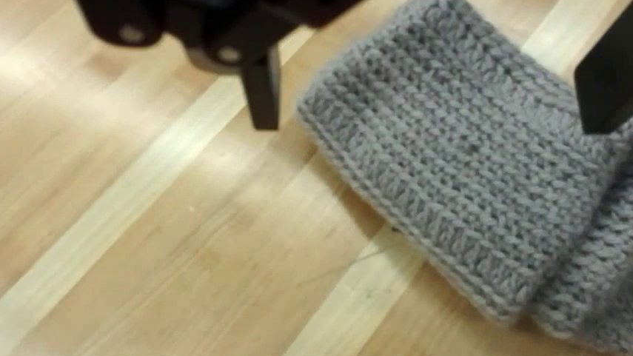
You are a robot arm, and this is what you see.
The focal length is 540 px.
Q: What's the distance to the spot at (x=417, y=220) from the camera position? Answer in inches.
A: 8.6in
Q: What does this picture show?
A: It shows a grey knitted item on a striped wooden surface, with dark gripper parts above it.
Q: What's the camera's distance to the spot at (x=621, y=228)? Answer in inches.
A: 8.1in
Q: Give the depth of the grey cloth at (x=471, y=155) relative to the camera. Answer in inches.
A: 8.7in
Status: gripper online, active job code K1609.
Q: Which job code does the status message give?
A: The active job code is K1609.
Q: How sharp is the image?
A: The image is somewhat soft, with the dark gripper parts at the top looking blurry.
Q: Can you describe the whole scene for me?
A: A chunky grey knitted item lies on a light wooden surface with paler stripes running across it. Dark gripper parts reach in from the top and the right edge. The knitted item is folded or overlapping toward the lower right.
